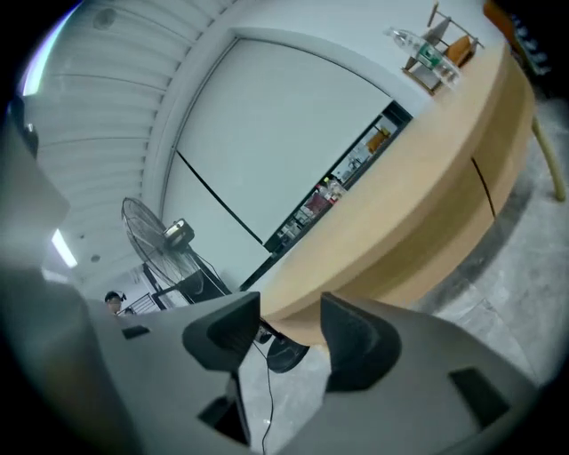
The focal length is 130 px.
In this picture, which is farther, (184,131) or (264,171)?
(184,131)

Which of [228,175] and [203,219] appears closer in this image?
[228,175]

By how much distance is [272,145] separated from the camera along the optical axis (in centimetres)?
105.2

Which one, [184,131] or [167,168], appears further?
[167,168]

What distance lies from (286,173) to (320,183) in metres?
0.295

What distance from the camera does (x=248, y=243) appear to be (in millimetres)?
1456

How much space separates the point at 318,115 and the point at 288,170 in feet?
1.679

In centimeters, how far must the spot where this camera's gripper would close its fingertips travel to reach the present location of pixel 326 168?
105.3

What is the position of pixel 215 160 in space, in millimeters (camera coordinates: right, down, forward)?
(-789, -733, 1285)

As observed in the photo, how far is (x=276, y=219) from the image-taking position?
1251mm

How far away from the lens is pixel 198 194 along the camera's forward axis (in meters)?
1.517

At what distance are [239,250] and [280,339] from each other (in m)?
1.068

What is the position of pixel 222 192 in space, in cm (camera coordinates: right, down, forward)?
(-71.3, -38.3, 137.1)

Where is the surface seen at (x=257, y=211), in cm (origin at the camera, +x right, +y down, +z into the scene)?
(-29.6, -15.8, 129.2)

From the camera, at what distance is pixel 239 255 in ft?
5.151

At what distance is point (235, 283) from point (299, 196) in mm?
1543

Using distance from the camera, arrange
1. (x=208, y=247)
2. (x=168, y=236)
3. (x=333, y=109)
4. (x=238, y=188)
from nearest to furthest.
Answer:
(x=168, y=236) < (x=333, y=109) < (x=238, y=188) < (x=208, y=247)

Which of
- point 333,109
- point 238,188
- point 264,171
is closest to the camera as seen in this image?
point 333,109

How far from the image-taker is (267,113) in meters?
0.971

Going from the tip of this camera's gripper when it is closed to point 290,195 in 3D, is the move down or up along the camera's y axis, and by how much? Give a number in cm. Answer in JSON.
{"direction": "up", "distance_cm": 32.2}

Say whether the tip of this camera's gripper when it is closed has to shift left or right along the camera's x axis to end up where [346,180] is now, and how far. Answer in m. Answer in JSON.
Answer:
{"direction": "right", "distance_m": 0.524}

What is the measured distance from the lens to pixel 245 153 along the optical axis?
115.1 cm

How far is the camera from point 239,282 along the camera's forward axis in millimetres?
1751

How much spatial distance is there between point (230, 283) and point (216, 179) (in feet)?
4.803

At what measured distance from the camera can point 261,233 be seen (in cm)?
135.2

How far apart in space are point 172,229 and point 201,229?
1106 millimetres

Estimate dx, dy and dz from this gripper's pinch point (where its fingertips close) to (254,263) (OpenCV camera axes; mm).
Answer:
(-378, 374, 1417)
